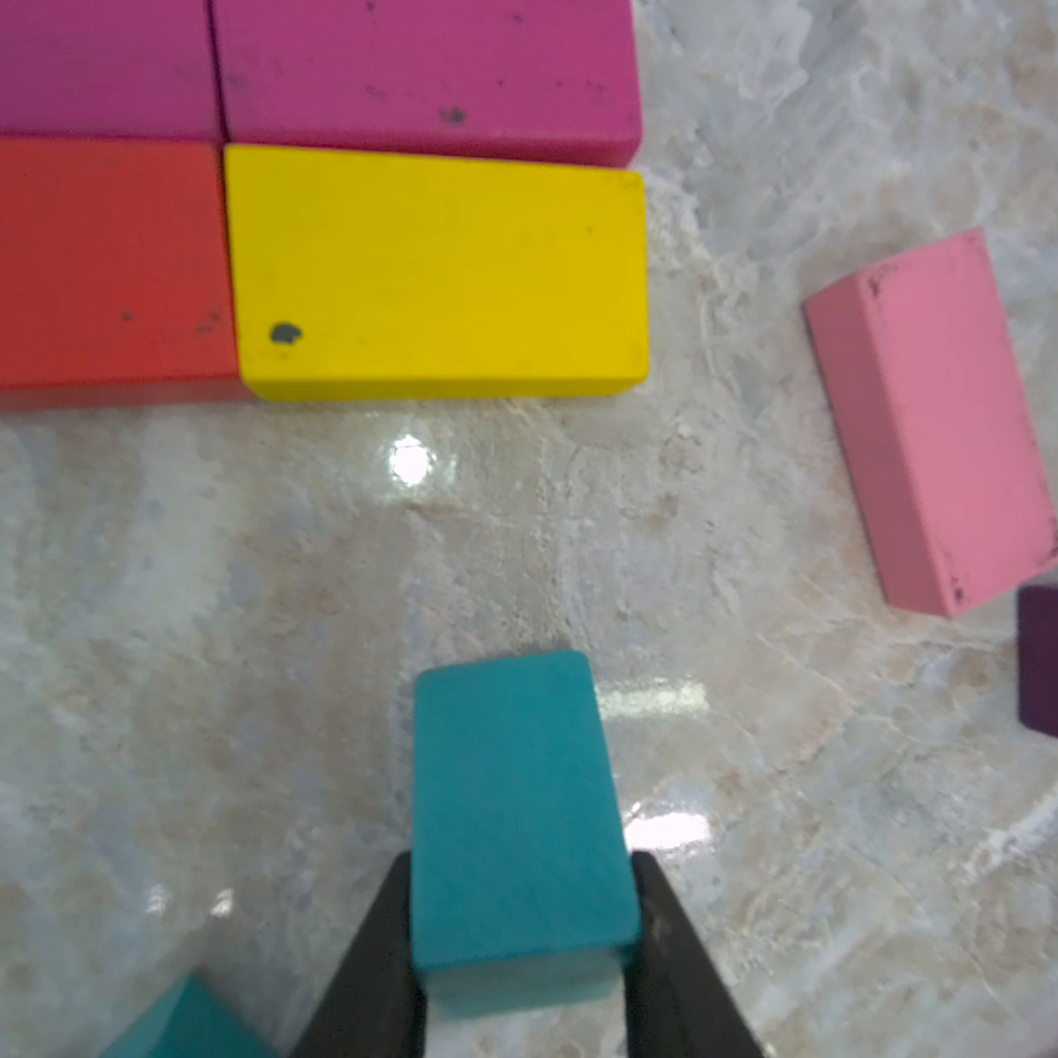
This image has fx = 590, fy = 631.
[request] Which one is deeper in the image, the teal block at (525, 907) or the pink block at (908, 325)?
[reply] the pink block
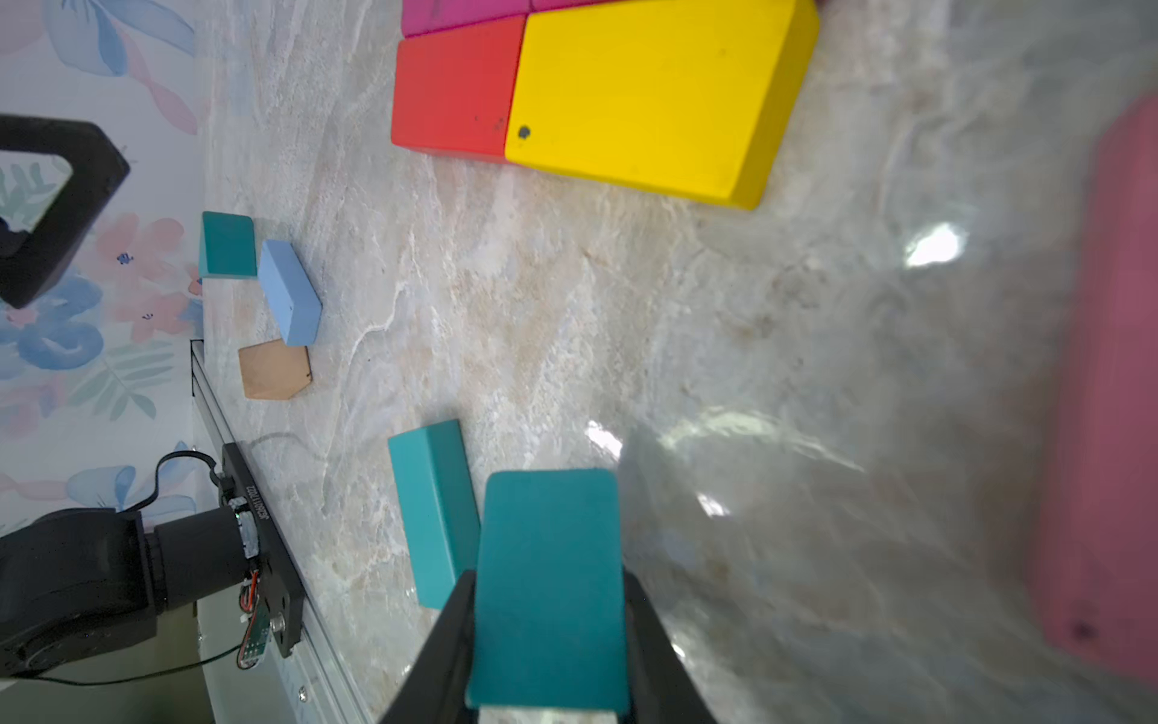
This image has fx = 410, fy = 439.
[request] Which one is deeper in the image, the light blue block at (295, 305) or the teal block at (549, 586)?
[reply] the light blue block
